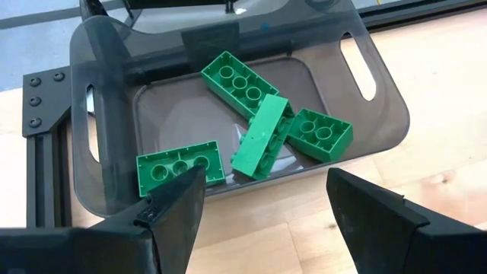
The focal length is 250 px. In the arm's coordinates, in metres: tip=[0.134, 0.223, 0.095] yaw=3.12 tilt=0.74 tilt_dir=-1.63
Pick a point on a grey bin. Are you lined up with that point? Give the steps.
Grey bin: pixel (106, 90)
Where the gripper would land, going straight down: (253, 210)
Error right in the picture ≈ -0.122 m
Error up in the picture ≈ 0.089 m
Picture right, in the arm's axes = (cos(yaw), sin(yaw)) = (cos(3.12), sin(3.12)) = (-1.000, 0.022)
Picture up, in the arm's axes = (-sin(yaw), cos(yaw)) = (-0.022, -1.000)
Move = error right · picture right + error up · picture up = -0.122 · (-1.000, 0.022) + 0.089 · (-0.022, -1.000) = (0.120, -0.092) m
New position = tip + move = (0.134, 0.223) + (0.120, -0.092) = (0.254, 0.131) m
Distance to move = √(0.120² + (-0.092)²) = 0.151 m
Lined up (within 0.02 m)? 0.151 ≥ 0.02, so no
